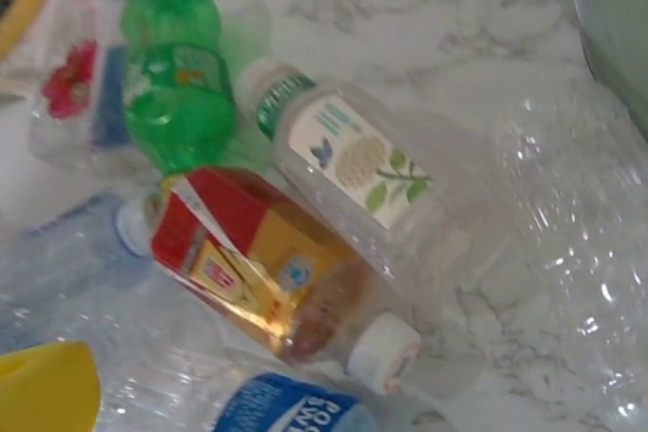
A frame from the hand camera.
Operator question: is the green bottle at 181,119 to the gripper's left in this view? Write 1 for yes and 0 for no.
1
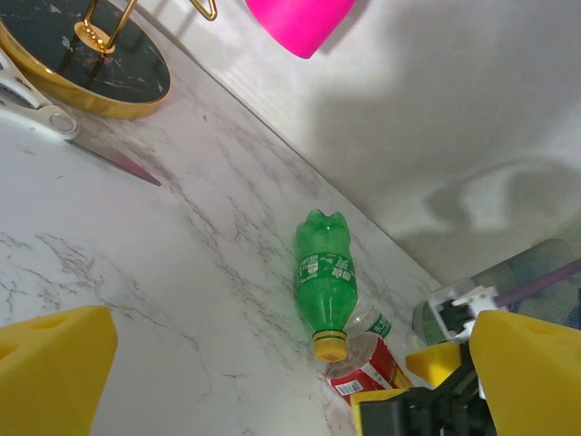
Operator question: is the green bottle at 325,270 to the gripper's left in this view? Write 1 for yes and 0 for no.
0
